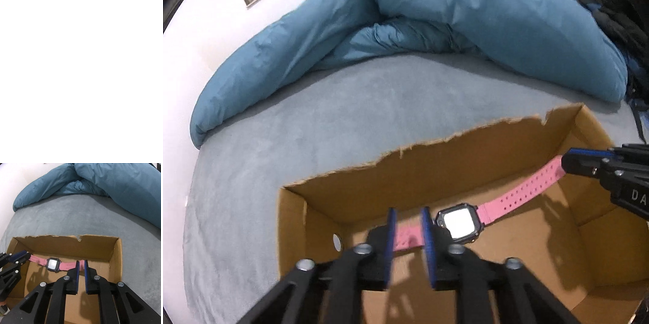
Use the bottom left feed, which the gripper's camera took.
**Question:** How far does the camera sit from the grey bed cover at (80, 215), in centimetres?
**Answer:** 30 centimetres.

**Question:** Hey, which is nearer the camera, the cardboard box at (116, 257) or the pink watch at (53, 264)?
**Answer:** The cardboard box.

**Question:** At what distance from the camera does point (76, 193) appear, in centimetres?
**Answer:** 39 centimetres.

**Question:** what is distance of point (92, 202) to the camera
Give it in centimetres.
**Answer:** 33 centimetres.

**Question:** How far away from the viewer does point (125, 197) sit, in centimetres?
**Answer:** 18 centimetres.

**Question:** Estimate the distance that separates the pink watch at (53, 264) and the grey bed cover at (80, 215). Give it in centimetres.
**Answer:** 22 centimetres.

